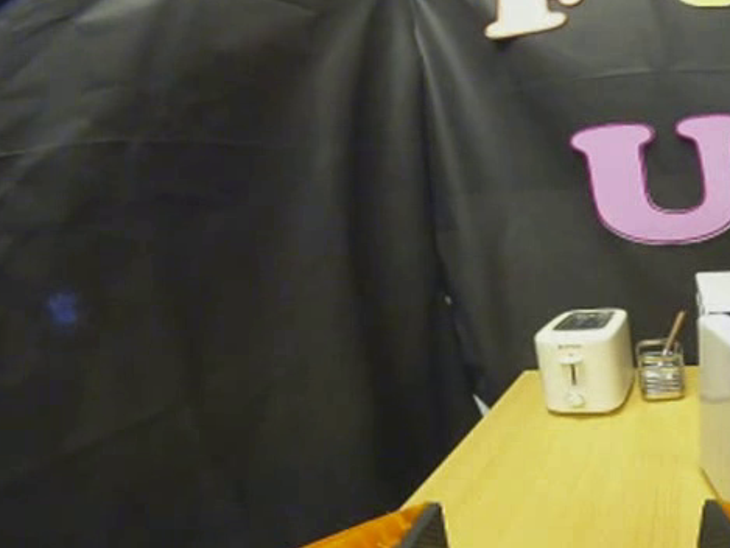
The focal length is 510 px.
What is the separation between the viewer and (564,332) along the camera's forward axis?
2.317ft

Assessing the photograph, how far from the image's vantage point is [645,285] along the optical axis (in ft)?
2.574

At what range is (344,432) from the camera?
84.9 cm

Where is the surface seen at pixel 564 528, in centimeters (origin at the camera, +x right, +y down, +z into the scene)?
(19.2, 31.1, 43.5)

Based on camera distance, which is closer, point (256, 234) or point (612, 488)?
point (612, 488)

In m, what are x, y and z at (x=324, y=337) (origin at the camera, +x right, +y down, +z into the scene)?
(-0.071, 0.117, 0.842)

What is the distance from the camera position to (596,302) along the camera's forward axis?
845 millimetres

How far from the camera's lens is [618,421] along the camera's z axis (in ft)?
2.157

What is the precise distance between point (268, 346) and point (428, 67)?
0.684 meters

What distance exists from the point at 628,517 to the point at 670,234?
0.579 meters

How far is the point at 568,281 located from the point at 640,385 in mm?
269

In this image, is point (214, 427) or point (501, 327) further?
point (501, 327)

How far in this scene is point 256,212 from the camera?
76.6 centimetres

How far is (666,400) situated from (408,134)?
0.766m

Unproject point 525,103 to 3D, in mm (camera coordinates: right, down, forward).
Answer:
(273, -374, 863)

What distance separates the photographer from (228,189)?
2.405 ft

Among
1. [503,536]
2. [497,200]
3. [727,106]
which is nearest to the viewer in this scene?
[503,536]

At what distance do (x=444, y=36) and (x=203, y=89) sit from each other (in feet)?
1.711

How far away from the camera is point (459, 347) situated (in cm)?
107.4

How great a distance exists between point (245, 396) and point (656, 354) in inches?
25.92

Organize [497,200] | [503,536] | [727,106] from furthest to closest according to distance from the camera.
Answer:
[497,200], [727,106], [503,536]

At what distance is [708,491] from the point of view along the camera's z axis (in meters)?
0.402

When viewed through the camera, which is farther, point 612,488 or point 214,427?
point 214,427
